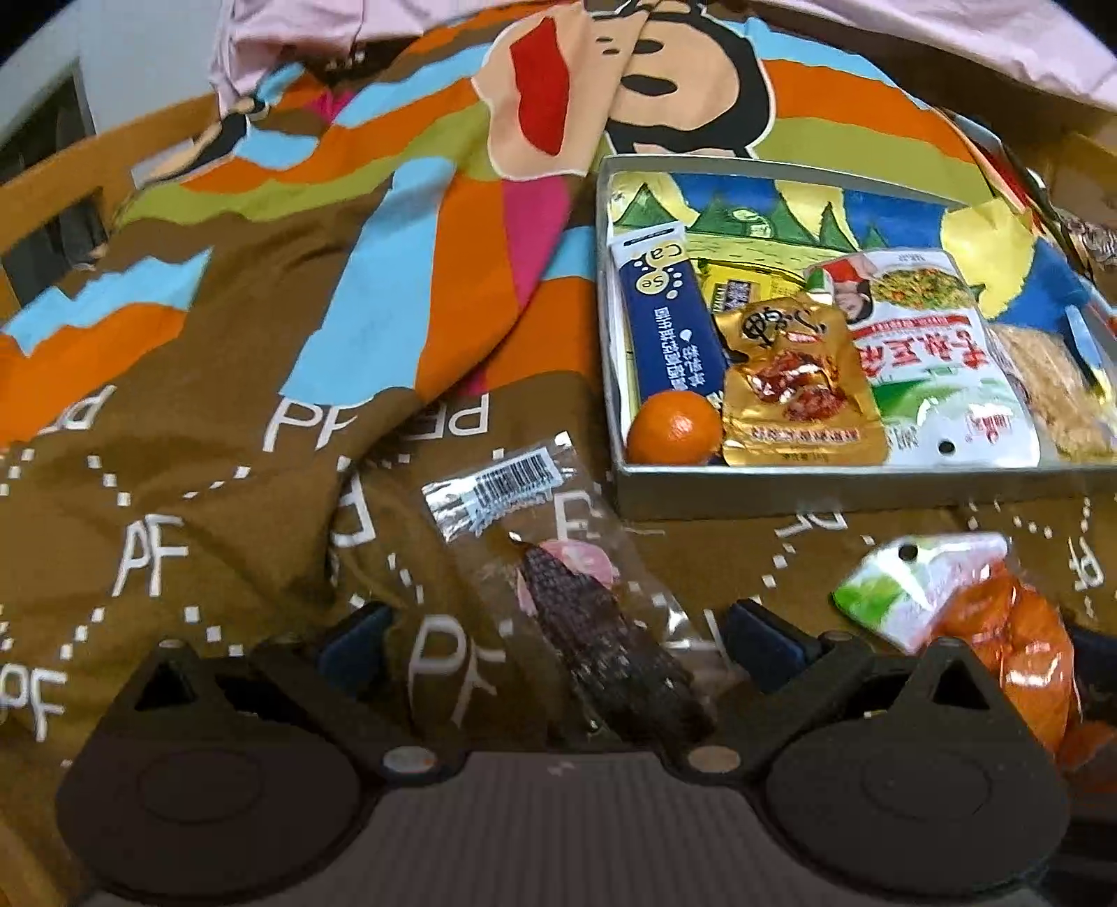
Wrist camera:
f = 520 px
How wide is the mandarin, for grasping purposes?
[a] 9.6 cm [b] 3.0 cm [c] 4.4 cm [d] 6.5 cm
b
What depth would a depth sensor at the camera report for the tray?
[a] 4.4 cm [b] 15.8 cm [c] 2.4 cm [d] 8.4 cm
b
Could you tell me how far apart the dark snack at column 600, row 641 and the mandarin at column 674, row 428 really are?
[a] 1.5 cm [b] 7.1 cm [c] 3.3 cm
b
